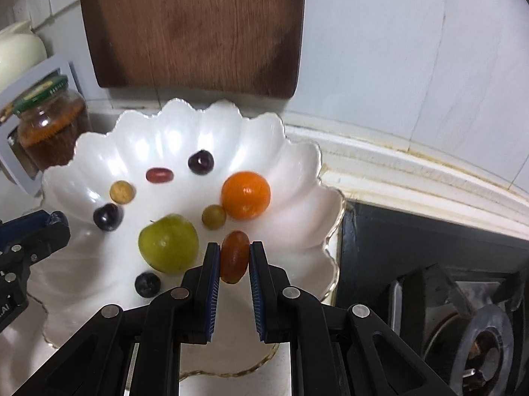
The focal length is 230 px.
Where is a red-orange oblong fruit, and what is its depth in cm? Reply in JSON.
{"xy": [234, 257], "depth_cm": 11.9}
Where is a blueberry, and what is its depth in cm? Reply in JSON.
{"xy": [147, 284], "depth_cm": 16.6}
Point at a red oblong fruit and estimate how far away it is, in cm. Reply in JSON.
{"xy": [159, 175], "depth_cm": 25.2}
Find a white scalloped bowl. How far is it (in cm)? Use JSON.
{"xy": [88, 161], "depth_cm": 23.2}
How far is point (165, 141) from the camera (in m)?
0.271
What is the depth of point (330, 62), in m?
0.198
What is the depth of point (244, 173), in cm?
20.6
